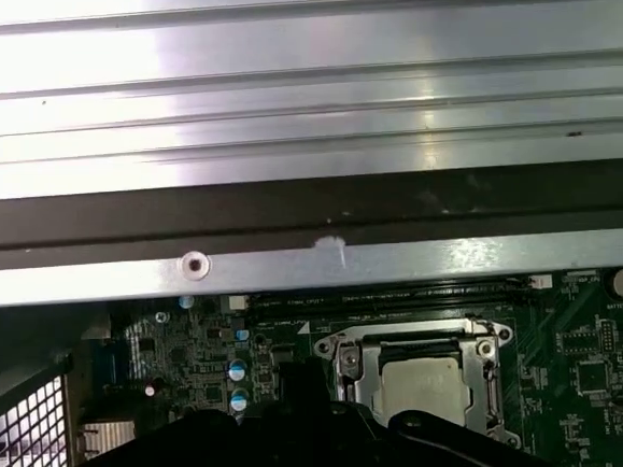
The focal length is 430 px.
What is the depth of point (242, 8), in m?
0.244
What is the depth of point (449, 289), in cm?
21.8
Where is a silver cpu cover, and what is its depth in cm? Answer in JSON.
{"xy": [435, 367], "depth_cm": 21.1}
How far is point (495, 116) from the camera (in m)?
0.250
